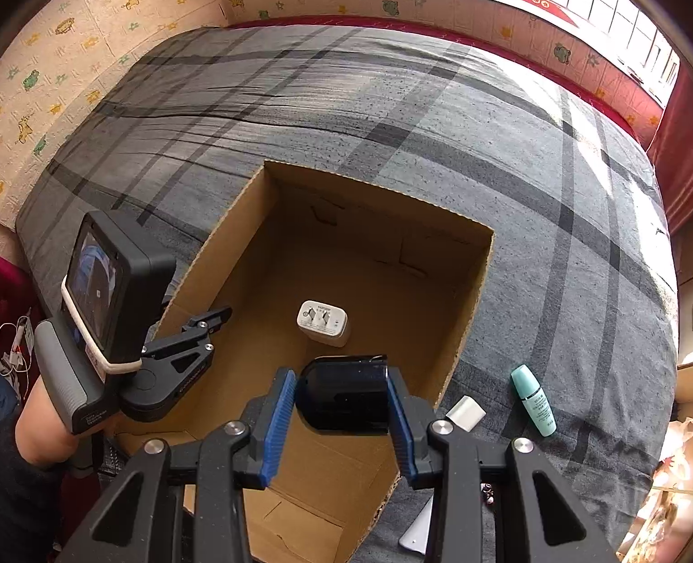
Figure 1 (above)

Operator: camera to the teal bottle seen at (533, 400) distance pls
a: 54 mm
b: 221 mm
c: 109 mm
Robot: b: 221 mm
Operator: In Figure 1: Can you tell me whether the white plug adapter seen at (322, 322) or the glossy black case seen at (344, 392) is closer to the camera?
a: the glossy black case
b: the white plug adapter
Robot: a: the glossy black case
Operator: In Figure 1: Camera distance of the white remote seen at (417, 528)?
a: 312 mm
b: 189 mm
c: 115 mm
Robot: b: 189 mm
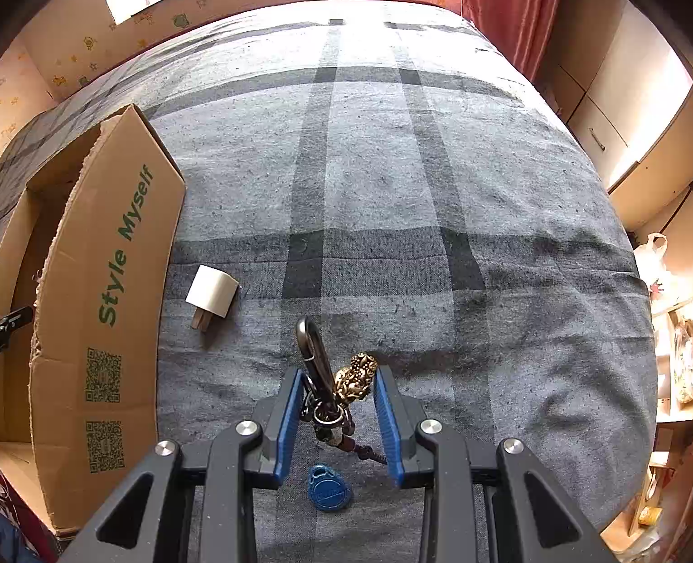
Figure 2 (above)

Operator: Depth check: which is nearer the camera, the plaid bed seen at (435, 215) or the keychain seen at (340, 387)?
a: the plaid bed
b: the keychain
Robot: b: the keychain
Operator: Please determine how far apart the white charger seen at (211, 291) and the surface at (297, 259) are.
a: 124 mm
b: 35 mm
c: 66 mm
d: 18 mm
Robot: c: 66 mm
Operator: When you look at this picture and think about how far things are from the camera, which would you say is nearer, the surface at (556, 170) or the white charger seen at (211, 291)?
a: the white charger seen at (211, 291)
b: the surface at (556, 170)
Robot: a: the white charger seen at (211, 291)
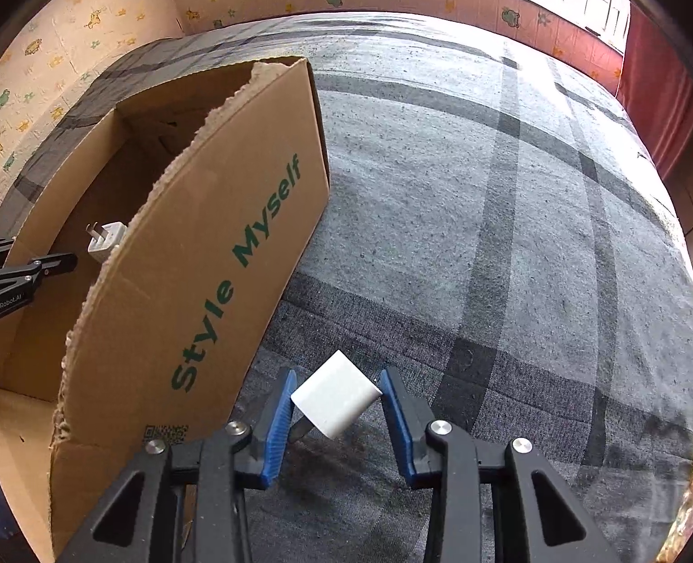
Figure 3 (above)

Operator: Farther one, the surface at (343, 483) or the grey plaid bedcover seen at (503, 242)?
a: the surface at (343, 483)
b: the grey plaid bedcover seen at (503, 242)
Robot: b: the grey plaid bedcover seen at (503, 242)
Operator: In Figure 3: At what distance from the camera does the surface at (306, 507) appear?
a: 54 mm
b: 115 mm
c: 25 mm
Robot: b: 115 mm
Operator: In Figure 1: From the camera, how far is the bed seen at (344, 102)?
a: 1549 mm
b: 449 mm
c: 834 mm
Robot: b: 449 mm
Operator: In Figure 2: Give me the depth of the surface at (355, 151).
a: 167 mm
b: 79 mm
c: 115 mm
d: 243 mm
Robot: d: 243 mm
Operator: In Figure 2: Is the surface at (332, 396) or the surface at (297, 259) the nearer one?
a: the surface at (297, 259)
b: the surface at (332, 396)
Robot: b: the surface at (332, 396)
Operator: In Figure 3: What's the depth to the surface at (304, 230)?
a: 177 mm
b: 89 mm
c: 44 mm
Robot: a: 177 mm
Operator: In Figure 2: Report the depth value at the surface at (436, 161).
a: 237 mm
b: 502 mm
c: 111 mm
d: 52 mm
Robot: a: 237 mm
